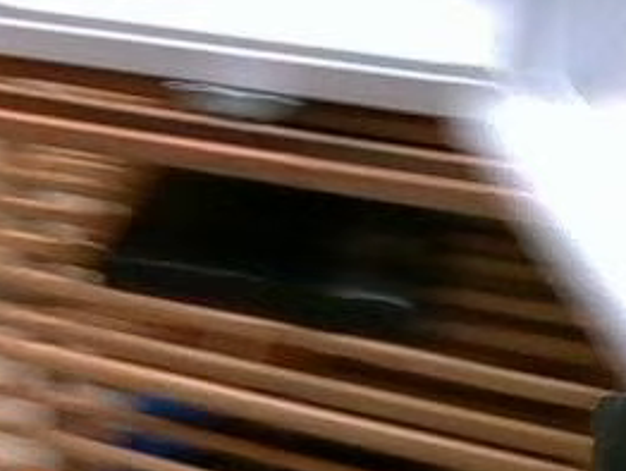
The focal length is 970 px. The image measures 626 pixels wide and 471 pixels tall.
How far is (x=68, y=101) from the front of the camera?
1.879 ft

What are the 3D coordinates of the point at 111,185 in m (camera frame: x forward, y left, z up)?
(0.830, 0.176, 0.043)

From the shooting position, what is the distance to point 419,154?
53.2 centimetres

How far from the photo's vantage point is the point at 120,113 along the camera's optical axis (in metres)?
0.566

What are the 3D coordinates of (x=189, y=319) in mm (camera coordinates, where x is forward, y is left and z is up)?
(702, 91, -62)

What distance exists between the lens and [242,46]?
0.567 m

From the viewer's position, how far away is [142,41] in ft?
1.893

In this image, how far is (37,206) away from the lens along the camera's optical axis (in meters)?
0.801

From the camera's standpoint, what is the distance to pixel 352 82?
1.811 ft

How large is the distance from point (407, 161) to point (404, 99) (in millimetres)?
42

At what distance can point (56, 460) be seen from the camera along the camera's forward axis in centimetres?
87.8

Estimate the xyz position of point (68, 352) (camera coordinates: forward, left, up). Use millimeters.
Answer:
(669, 175, -83)

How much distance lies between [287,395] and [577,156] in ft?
1.094

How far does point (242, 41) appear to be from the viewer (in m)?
0.567
